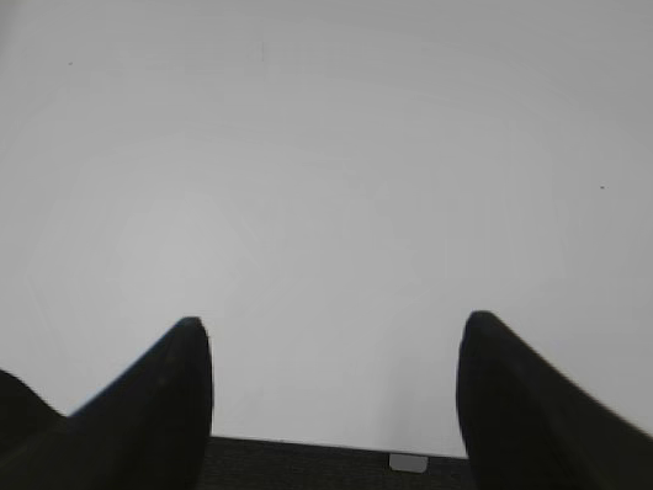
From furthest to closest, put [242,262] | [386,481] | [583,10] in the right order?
1. [386,481]
2. [583,10]
3. [242,262]

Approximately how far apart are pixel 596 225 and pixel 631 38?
0.458 ft

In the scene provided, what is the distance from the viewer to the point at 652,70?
14.93 inches

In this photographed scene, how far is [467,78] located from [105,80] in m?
0.221

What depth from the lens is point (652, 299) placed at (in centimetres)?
32.5

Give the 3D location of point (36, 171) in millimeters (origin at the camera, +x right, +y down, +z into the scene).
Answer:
(-162, -41, 345)

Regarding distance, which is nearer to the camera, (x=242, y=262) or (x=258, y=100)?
(x=242, y=262)

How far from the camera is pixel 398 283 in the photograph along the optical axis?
12.79 inches

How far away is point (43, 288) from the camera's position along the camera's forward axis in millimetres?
321

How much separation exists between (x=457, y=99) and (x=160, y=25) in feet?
0.629

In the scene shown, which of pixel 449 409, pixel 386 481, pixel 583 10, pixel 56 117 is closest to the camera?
pixel 449 409

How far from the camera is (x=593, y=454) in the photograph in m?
0.072

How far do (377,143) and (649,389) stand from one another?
19.6 centimetres

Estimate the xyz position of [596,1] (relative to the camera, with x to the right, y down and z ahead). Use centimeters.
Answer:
(18.0, -16.2, 39.9)

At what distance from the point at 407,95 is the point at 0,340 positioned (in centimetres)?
26.1

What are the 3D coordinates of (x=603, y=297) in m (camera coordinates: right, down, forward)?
(0.150, 0.028, 0.325)

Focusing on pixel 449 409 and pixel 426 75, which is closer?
pixel 449 409

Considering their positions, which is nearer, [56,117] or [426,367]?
[426,367]

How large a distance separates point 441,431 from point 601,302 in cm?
11.3

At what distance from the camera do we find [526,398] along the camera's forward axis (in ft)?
0.283

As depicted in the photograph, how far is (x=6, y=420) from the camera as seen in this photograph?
11.55 inches

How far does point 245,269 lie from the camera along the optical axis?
326 mm

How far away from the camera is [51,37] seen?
0.379m
